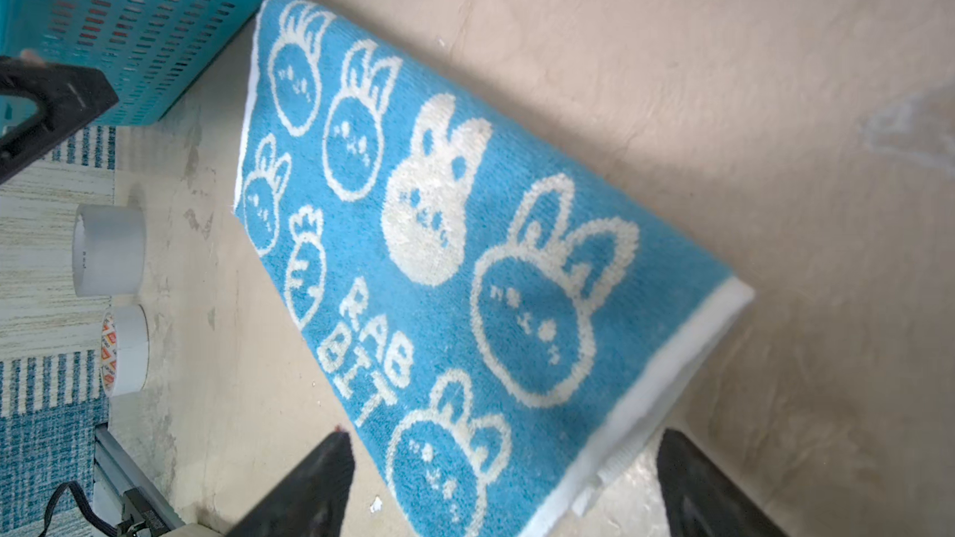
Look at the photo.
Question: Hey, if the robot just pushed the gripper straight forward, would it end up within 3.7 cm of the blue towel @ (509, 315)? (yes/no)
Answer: Yes.

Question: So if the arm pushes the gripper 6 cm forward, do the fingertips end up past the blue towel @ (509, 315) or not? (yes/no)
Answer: Yes.

